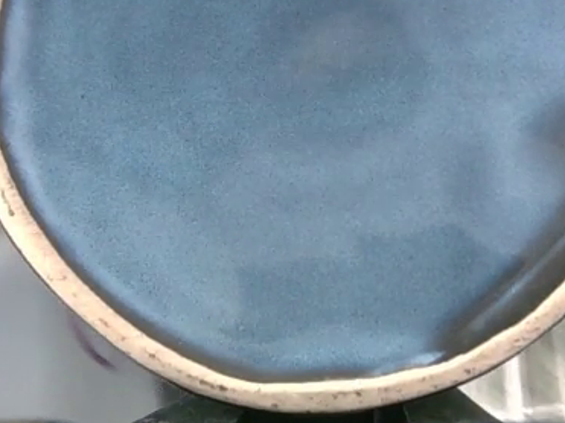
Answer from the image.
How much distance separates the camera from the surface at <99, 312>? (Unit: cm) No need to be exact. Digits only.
8
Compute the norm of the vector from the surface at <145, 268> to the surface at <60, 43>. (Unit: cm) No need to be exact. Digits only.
3
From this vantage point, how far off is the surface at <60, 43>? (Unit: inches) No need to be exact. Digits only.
3
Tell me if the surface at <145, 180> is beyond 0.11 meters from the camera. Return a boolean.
False
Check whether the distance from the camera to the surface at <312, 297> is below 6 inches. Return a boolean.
True
